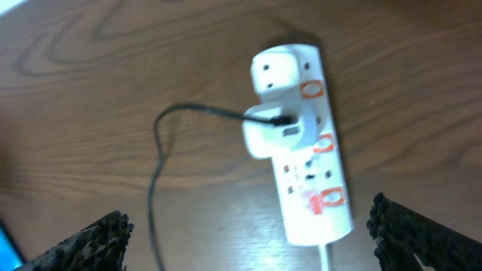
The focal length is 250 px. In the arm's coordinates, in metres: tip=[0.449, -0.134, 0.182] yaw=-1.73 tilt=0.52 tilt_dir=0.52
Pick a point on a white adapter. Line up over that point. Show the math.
White adapter: at (298, 144)
Spot straight below the gripper: (294, 164)
Error right in the picture: about 0.007 m
Error up in the picture: about 0.023 m
Picture right, in the arm's axes = (cos(yaw), sin(yaw)) = (cos(-1.73), sin(-1.73)) = (-0.159, -0.987)
Picture up, in the arm's axes = (-sin(yaw), cos(yaw)) = (0.987, -0.159)
Move = error right * picture right + error up * picture up = 0.007 * (-0.159, -0.987) + 0.023 * (0.987, -0.159) = (0.022, -0.011) m
Goal = tip + move = (0.449, -0.134) + (0.022, -0.011) = (0.471, -0.145) m
Distance to move = sqrt(0.022^2 + (-0.011)^2) = 0.025 m
Lined up before moving (within 0.02 m)? 0.025 >= 0.02, so no
